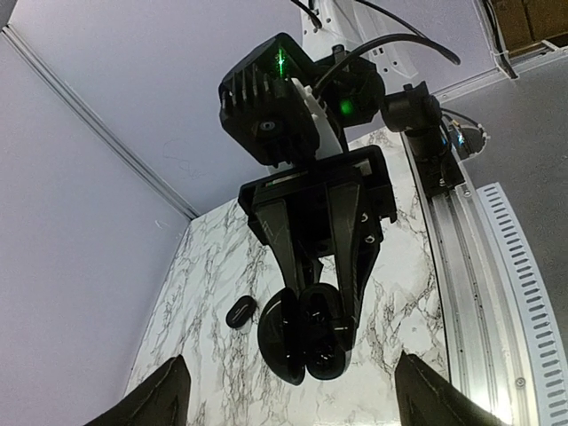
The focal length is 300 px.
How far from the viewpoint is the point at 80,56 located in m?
0.62

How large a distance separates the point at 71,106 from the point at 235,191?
60.6 centimetres

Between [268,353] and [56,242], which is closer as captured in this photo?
[268,353]

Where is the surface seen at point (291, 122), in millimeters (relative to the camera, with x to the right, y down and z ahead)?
(1, -44, 134)

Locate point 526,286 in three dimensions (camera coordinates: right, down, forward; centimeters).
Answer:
(27.0, 7.6, 26.2)

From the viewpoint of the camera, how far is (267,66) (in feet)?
0.65

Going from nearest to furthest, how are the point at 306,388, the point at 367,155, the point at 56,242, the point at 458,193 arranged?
the point at 367,155
the point at 306,388
the point at 458,193
the point at 56,242

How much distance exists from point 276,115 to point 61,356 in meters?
0.75

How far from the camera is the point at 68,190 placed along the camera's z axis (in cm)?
66.3

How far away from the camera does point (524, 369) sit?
8.30 inches

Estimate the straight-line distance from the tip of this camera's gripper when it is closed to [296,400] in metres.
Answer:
0.32

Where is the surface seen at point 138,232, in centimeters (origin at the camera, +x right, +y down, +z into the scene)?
(-45.3, 4.1, 81.8)

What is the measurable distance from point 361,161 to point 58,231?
77.0 cm

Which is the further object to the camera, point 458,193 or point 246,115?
point 458,193

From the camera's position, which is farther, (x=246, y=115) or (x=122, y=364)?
(x=122, y=364)

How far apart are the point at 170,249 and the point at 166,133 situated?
361mm

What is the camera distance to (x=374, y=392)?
0.30 meters

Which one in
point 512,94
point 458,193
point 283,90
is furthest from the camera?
point 512,94

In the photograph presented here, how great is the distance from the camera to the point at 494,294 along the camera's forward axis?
0.28m

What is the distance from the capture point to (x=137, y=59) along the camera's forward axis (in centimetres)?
62.9

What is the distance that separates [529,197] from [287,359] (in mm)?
393

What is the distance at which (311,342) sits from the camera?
0.440 feet

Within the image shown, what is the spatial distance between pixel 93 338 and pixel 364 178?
29.51 inches

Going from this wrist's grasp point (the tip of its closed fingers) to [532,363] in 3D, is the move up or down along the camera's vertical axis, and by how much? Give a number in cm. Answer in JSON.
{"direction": "down", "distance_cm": 9.3}

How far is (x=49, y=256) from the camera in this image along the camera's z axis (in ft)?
1.88

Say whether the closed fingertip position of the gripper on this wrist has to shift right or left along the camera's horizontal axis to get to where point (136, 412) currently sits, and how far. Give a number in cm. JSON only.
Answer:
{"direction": "left", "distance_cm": 3.9}

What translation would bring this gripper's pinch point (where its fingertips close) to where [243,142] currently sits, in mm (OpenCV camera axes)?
(-23, -90, 49)
